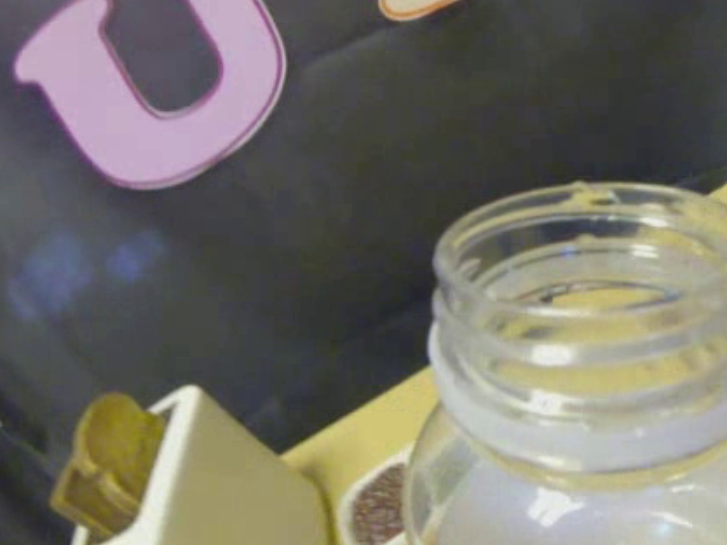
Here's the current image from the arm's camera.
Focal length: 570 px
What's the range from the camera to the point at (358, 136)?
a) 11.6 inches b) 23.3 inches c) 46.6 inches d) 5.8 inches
b
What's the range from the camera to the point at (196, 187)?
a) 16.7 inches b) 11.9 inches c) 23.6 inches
c
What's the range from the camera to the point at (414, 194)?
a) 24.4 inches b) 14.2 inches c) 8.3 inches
a
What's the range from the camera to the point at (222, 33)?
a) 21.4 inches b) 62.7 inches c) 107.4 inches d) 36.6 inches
a
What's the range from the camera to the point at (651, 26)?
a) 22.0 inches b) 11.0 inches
a
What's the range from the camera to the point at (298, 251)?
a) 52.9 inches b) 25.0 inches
b
